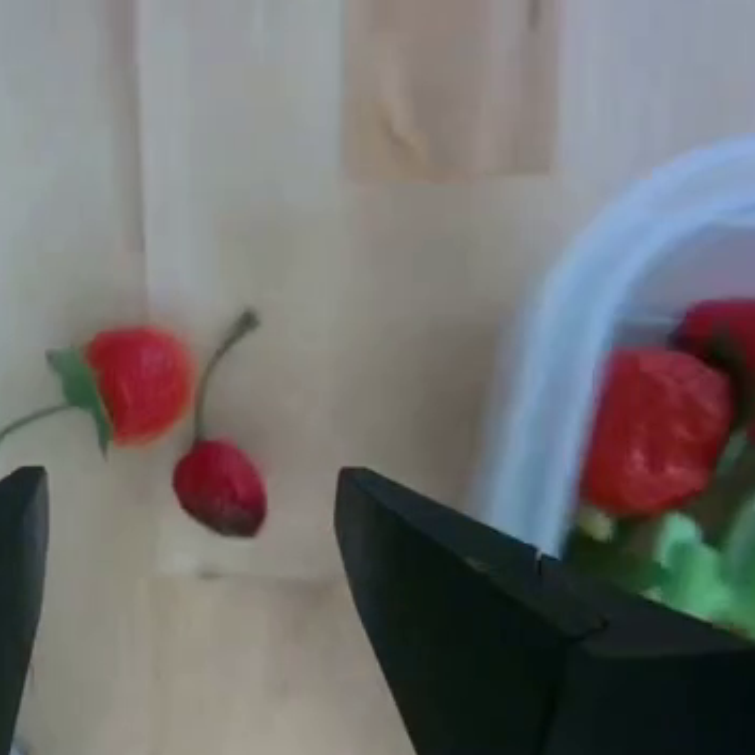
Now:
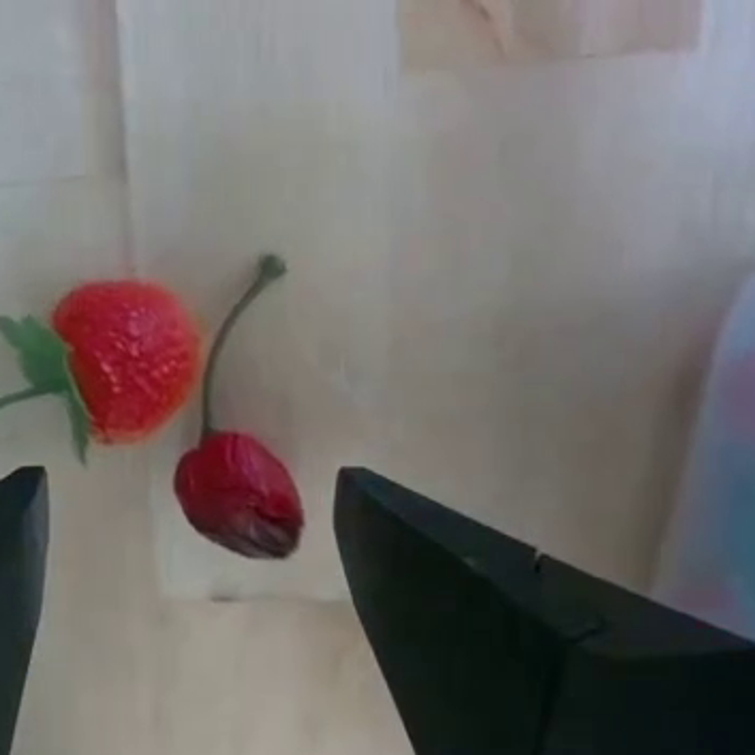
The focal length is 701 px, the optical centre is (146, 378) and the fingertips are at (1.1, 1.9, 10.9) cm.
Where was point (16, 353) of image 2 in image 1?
[58, 377]
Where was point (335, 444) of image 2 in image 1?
[295, 453]
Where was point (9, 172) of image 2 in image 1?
[60, 243]
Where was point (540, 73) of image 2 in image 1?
[445, 186]
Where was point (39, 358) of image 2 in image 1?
[75, 381]
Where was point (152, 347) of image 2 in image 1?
[158, 376]
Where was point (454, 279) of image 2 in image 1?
[384, 333]
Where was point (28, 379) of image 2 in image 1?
[66, 396]
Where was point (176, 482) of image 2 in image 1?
[174, 478]
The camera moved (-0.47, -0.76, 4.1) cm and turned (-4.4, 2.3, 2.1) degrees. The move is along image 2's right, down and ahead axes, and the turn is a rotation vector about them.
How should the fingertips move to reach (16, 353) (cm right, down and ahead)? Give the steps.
In image 1: (58, 377)
Lens distortion: small
With the camera's turn undone = (58, 377) rotated by (4.4, -2.3, -2.1) degrees = (28, 327)
Shift in y = 327 - 353 = -26 px
Pixels from centre = 327 - 378 = -51 px
Depth = (focal length * move down - pixels from centre * move ahead) / shift = (701 * (-0.76) - (-51) * 4.1) / (-26) = (-532.76 - (-209.1)) / (-26) = -323.66 / (-26) = 12.4 cm
Right of the camera = (x - centre x) * depth / focal length = (16 - 146) * 12.4 / 701 = -2.3 cm
Down from the camera = (y - centre y) * depth / focal length = (353 - 378) * 12.4 / 701 = -0.4 cm
From the fingertips = (right, down, depth) - fingertips = (-2.3, -0.4, 12.4) - (1.1, 1.9, 10.9) = (-3.4, -2.3, 1.5) cm
Between the fingers? no
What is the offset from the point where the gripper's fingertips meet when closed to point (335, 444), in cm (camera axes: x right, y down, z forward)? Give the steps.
In image 1: (295, 453)
Lens distortion: small
With the camera's turn undone = (295, 453) rotated by (4.4, -2.3, -2.1) degrees = (267, 394)
Shift in x = 267 - 335 = -68 px
Pixels from centre = 267 - 146 = 121 px
Depth = (focal length * move right - pixels from centre * move ahead) / shift = (701 * (-0.47) - 121 * 4.1) / (-68) = (-329.47 - 496.1) / (-68) = -825.57 / (-68) = 12.1 cm
Right of the camera = (x - centre x) * depth / focal length = (335 - 146) * 12.1 / 701 = 3.3 cm
Down from the camera = (y - centre y) * depth / focal length = (444 - 378) * 12.1 / 701 = 1.1 cm
From the fingertips = (right, down, depth) - fingertips = (3.3, 1.1, 12.1) - (1.1, 1.9, 10.9) = (2.2, -0.8, 1.2) cm
Between the fingers? maybe
